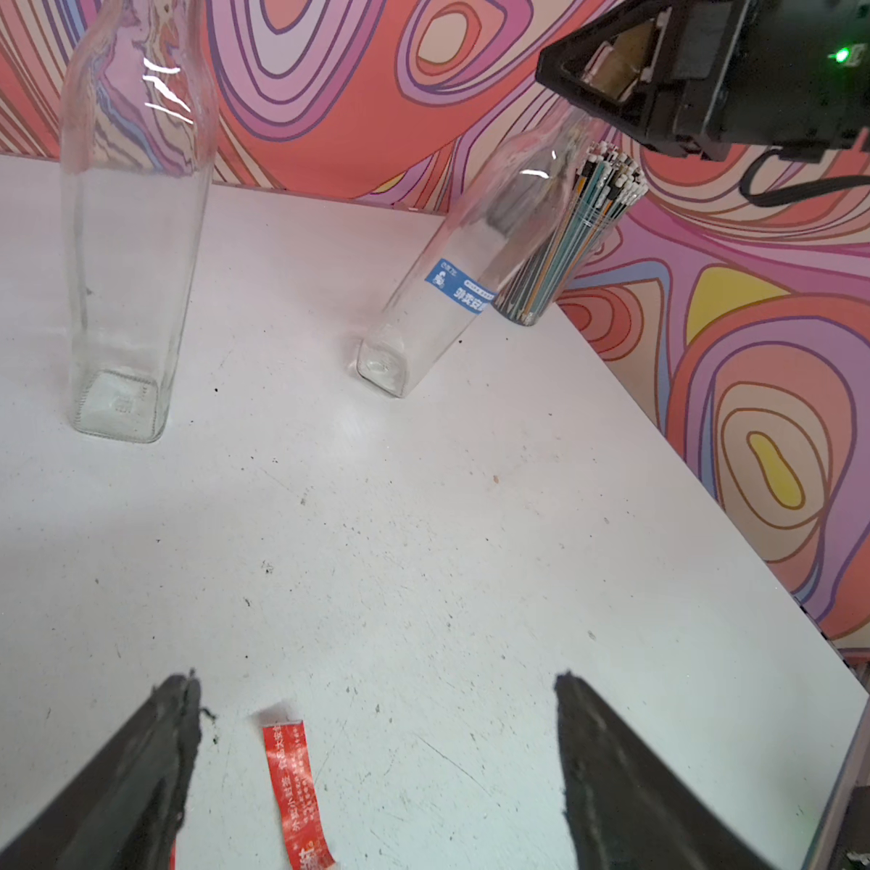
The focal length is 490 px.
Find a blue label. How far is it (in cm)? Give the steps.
Location: (455, 285)
Edge pixels: (433, 269), (486, 305)
Apparent span = sqrt((486 - 433)^2 + (305 - 269)^2) = 64 px
Actual span ≈ 4.8 cm
Distance = focal length * actual span / apparent span = 490 * 4.8 / 64 = 36.8 cm
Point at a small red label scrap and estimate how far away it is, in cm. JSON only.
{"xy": [286, 741], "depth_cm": 25.0}
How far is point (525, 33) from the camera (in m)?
0.60
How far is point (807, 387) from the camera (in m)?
0.56
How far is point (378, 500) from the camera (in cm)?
36.5
